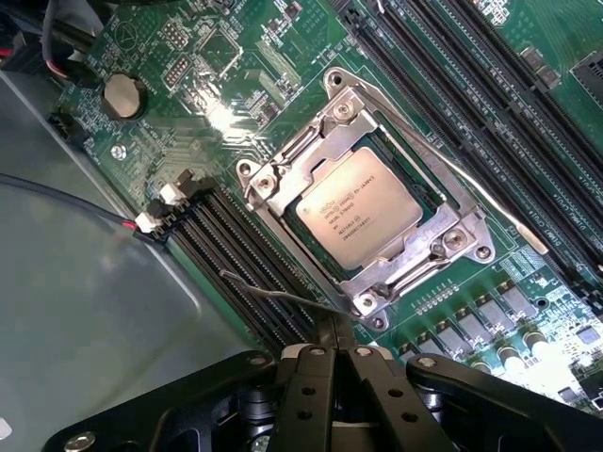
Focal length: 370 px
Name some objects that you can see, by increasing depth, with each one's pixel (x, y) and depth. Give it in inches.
black RAM slot: [514, 69]; 5.3 in
black RAM slot: [523, 129]; 5.4 in
black RAM slot: [457, 99]; 5.6 in
black RAM slot: [439, 122]; 5.7 in
metal CPU socket bracket: [355, 108]; 5.9 in
black cable: [46, 38]; 6.0 in
white cable connector: [171, 194]; 6.5 in
green motherboard: [226, 84]; 6.6 in
black cable: [80, 203]; 6.8 in
white cable connector: [147, 223]; 6.8 in
black cable: [77, 39]; 7.4 in

